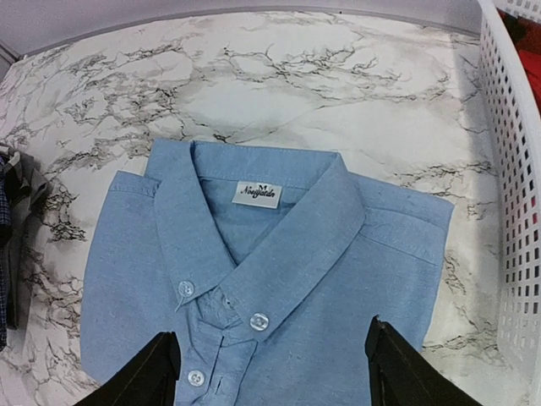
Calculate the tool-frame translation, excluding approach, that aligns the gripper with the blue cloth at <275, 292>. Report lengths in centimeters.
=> Shift 0.7 cm to the right and 4.4 cm down.
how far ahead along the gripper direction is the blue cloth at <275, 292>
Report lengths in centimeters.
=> 7.5 cm more.
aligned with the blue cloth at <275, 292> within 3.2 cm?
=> no
